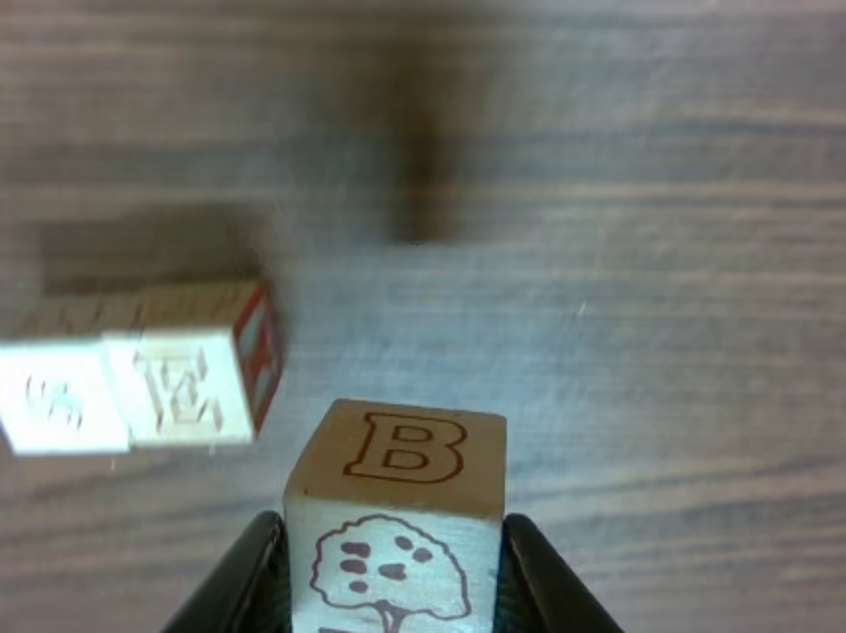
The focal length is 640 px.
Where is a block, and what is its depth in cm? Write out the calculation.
Pixel: (395, 480)
Edges: (286, 526), (500, 545)
Size in the image = sqrt((500 - 286)^2 + (545 - 526)^2) = 215 px
Real size ≈ 2.9 cm
Depth = focal length * real size / size in the image = 640 * 2.9 / 215 = 8.6 cm
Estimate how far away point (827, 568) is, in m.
0.192
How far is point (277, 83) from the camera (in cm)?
14.1
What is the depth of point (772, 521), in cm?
18.6
